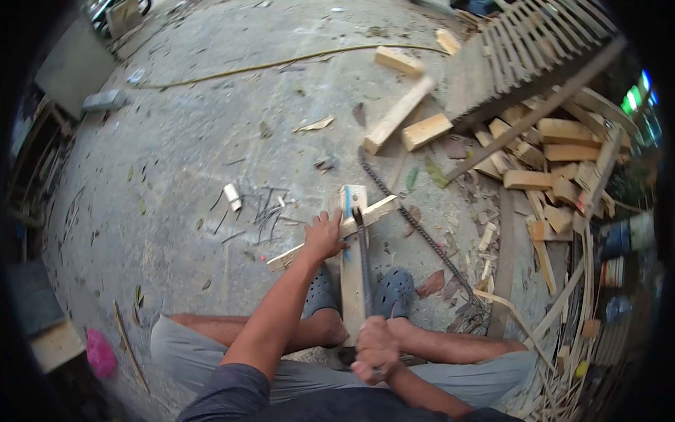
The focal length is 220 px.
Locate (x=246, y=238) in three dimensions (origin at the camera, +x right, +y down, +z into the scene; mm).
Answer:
(-292, 88, 658)

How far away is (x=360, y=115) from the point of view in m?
0.779

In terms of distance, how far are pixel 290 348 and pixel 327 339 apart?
10.1 cm

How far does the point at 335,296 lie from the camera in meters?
0.625

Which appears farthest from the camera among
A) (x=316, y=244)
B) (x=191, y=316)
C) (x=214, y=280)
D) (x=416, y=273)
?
(x=416, y=273)

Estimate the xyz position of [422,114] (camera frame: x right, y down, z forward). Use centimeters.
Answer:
(36.7, -41.9, 82.7)

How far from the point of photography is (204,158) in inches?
27.21

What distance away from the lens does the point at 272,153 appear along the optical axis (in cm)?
72.7

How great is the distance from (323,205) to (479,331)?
83.0cm

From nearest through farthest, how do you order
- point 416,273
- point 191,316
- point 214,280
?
point 191,316, point 214,280, point 416,273

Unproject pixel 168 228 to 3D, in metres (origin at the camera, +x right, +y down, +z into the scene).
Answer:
(-0.618, 0.064, 0.619)

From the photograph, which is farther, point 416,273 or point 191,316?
point 416,273

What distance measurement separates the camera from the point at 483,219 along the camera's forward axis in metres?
0.782

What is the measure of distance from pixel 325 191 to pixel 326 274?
0.266 metres

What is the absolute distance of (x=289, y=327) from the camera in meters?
0.347

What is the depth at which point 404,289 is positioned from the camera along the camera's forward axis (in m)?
0.609

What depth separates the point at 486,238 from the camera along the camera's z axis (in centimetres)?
73.8

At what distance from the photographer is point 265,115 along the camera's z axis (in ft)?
2.463

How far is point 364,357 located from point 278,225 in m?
0.493

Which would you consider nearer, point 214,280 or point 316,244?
point 316,244

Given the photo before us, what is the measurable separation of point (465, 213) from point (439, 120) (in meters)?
0.392

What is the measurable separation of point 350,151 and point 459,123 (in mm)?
471
